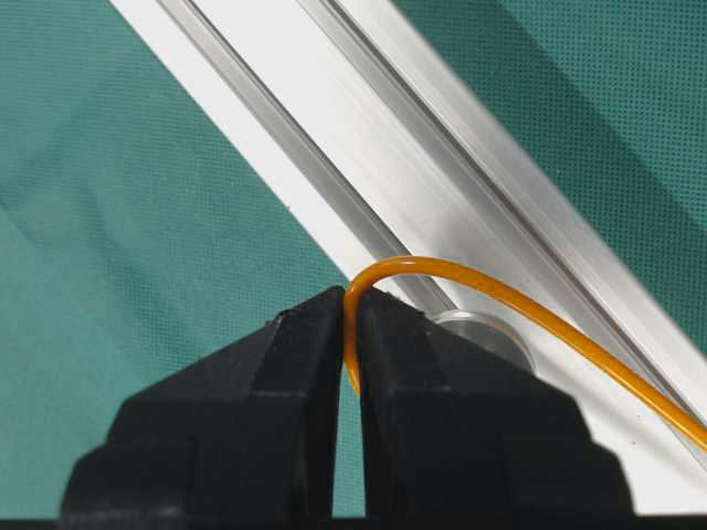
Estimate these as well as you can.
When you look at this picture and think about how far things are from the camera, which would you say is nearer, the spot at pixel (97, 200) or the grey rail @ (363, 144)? the grey rail @ (363, 144)
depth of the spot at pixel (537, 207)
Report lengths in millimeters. 192 millimeters
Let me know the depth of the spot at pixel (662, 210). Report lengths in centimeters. 21.1 centimeters
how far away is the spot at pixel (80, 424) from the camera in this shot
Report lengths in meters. 0.268 meters
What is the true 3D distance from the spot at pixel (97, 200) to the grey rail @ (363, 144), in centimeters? 10.4 centimeters
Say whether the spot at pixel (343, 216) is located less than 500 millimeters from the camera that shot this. yes
